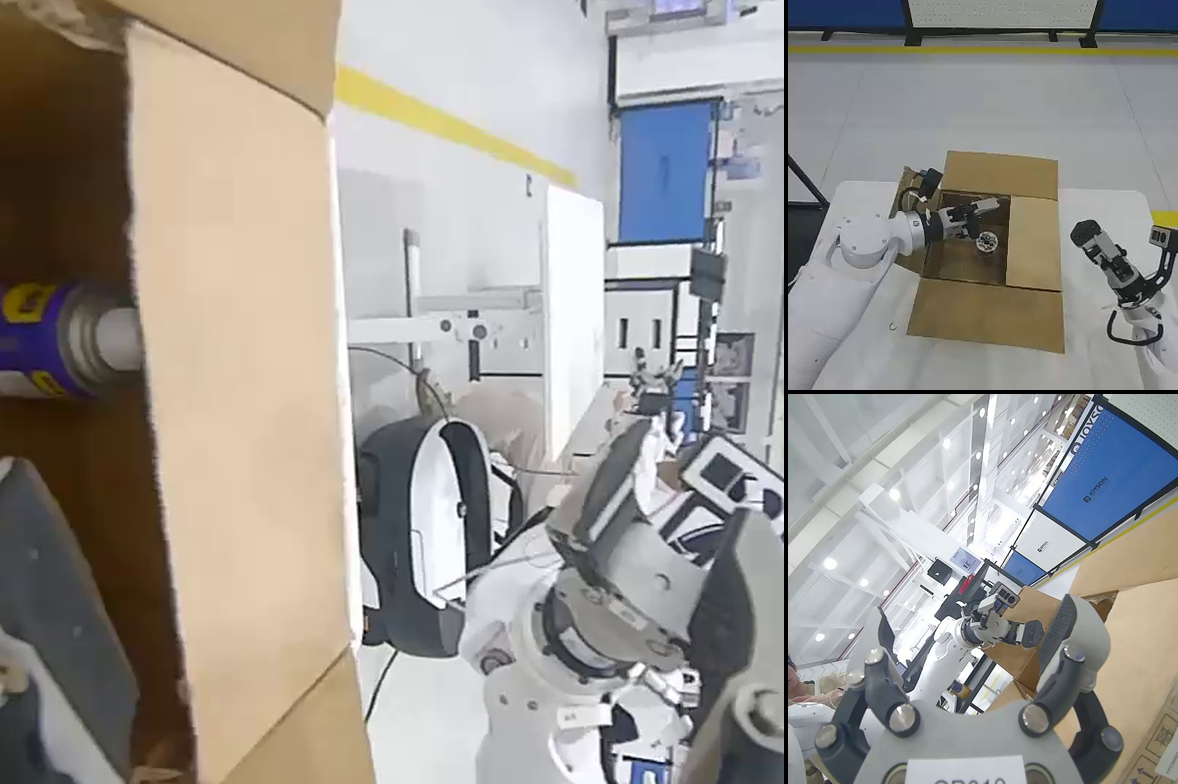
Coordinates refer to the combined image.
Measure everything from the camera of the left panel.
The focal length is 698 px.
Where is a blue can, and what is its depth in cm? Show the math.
Position in the image: (7, 342)
Endpoints: (21, 285), (21, 397)
Apparent size = 397 - 285 = 112 px
True size: about 4.1 cm
Depth = focal length * true size / apparent size = 698 * 4.1 / 112 = 25.6 cm
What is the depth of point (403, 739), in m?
2.707
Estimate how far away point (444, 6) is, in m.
2.656
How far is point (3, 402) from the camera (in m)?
0.318
